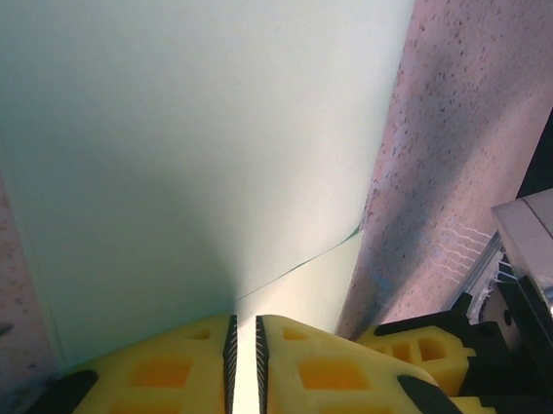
Query: From the wrist camera's point of view, how high or low is the paper at (192, 134) relative to the gripper's aim in cm?
Result: Shift 5.2 cm up to line up.
Query: What lateral offset separates the paper at (192, 134) from the gripper's fingertips in cm?
Result: 1.0 cm to the left, approximately.
